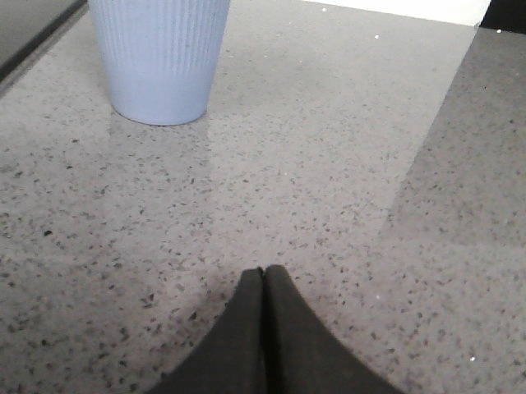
1. The light blue ribbed paper cup — depth? Round it.
20 centimeters
2. Find how much the light blue ribbed paper cup is above or below the end effector axis, per the wrist camera. Round it.
7 centimeters up
3. Is the gripper currently to the right of the light blue ribbed paper cup, so that it must move left? Write 1 for yes and 0 for no.
1
